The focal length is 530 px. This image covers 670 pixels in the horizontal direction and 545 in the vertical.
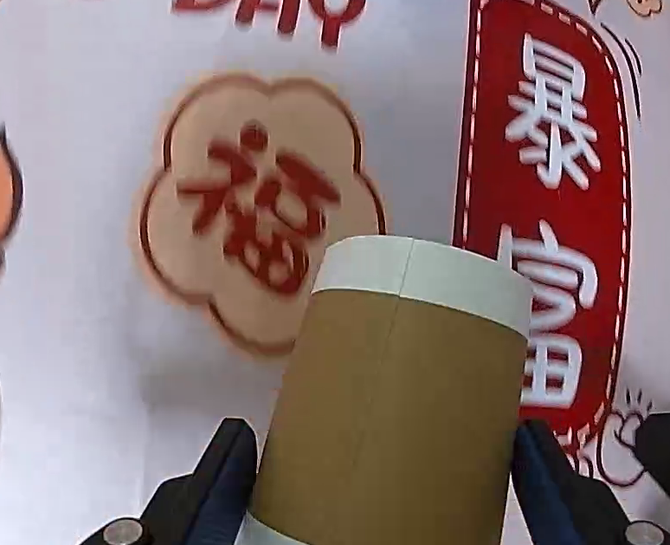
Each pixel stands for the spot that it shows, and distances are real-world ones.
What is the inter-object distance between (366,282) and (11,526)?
140 millimetres

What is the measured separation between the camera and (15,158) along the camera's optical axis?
0.486ft

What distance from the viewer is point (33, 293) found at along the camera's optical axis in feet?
0.483

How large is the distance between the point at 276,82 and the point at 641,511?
25.9cm

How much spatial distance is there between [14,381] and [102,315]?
0.037 metres

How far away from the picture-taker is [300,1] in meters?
0.184

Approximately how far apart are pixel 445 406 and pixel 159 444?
99mm

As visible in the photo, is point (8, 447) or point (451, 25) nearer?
point (8, 447)

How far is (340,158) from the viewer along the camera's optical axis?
183mm

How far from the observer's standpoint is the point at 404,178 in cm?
19.0

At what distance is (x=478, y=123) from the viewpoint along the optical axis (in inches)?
8.01

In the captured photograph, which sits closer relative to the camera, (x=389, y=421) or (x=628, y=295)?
(x=389, y=421)

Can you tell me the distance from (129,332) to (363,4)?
0.489 ft

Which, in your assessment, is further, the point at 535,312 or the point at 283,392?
the point at 535,312

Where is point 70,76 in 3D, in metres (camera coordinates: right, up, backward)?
(-0.090, 0.066, -0.156)

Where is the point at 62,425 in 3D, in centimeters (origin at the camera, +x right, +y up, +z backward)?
(-8.6, -4.6, -14.6)

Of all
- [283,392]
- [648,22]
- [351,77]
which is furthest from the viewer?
[648,22]

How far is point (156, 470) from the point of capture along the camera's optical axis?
0.504 feet

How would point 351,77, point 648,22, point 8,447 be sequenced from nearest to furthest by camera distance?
point 8,447
point 351,77
point 648,22

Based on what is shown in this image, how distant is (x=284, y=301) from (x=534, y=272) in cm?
10.3

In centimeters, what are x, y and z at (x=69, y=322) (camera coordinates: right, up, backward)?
(-8.2, -1.5, -15.0)

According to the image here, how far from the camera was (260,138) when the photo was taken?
0.574ft

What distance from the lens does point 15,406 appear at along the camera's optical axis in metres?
0.141
